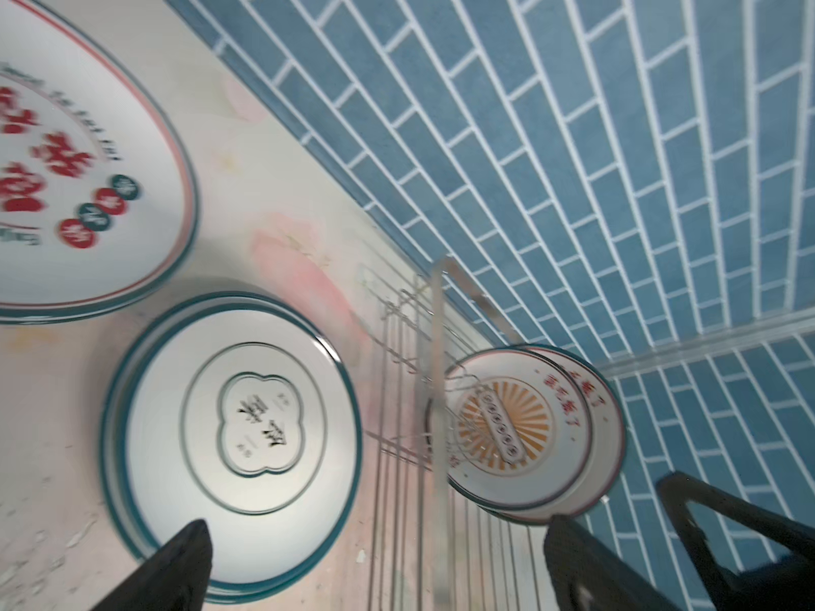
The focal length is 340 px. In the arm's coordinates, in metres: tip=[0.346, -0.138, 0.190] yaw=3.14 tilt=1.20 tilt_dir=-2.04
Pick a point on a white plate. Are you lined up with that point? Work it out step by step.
White plate: at (514, 469)
Spot straight below the gripper: (156, 541)
Offset right in the picture ≈ 0.319 m
Offset up in the picture ≈ 0.063 m
Picture right, in the arm's axes = (cos(yaw), sin(yaw)) = (cos(3.14), sin(3.14)) = (-1.000, 0.002)
Picture up, in the arm's axes = (-sin(yaw), cos(yaw)) = (-0.002, -1.000)
Move = offset right · picture right + offset up · picture up = 0.319 · (-1.000, 0.002) + 0.063 · (-0.002, -1.000) = (-0.319, -0.062) m
Target = tip + move = (0.346, -0.138) + (-0.319, -0.062) = (0.027, -0.200) m
Distance to move = √((-0.319)² + (-0.062)²) = 0.325 m
Lined up (within 0.02 m)? 0.325 ≥ 0.02, so no
